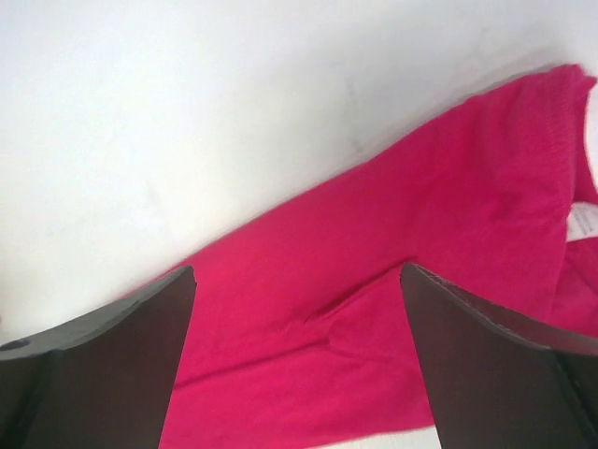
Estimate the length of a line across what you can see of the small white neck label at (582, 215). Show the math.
Physical size ~ 2.3 cm
Edge pixels: (582, 202), (582, 238)
Size in the image = 238 - 202 = 36 px
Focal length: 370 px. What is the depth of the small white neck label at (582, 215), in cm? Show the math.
Distance from the camera = focal length * physical size / size in the image = 370 * 2.3 / 36 = 23.6 cm
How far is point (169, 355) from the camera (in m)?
0.123
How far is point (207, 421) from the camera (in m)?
0.432
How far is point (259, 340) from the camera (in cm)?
37.1
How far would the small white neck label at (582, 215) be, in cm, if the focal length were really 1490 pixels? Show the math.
Distance from the camera = focal length * physical size / size in the image = 1490 * 2.3 / 36 = 95.2 cm
